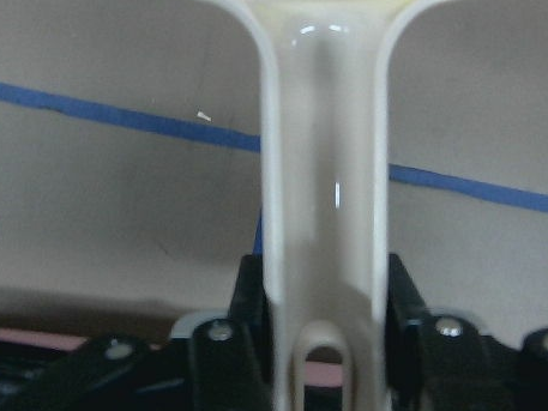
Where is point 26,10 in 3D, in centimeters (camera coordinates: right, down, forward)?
(-14.0, -11.1, 30.9)

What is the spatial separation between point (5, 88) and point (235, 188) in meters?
0.14

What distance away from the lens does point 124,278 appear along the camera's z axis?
30.6cm

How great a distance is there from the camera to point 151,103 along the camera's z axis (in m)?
0.31

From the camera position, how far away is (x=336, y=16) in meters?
0.14

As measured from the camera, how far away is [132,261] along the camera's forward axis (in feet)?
1.01

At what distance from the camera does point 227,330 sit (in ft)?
0.36

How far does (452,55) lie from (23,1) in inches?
9.82

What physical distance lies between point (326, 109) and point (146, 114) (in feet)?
0.63

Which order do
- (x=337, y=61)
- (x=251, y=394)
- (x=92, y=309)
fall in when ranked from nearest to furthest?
(x=251, y=394) < (x=337, y=61) < (x=92, y=309)

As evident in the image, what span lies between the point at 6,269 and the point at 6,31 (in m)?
0.13

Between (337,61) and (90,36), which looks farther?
(90,36)

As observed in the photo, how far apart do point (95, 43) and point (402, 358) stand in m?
0.26

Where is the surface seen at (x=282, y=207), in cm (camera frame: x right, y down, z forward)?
(0.2, 0.1, 14.0)

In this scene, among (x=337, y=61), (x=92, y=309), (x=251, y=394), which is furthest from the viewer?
(x=92, y=309)

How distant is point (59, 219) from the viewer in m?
0.31

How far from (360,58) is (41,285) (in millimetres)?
237

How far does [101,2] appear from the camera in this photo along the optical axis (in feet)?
1.01

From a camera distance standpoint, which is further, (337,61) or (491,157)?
(491,157)

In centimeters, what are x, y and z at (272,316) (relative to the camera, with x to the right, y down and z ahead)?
(0.0, 2.7, 13.7)

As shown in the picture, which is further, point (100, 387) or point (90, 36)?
point (90, 36)

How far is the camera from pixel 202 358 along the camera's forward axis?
4.02 inches

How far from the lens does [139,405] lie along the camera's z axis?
0.10 meters
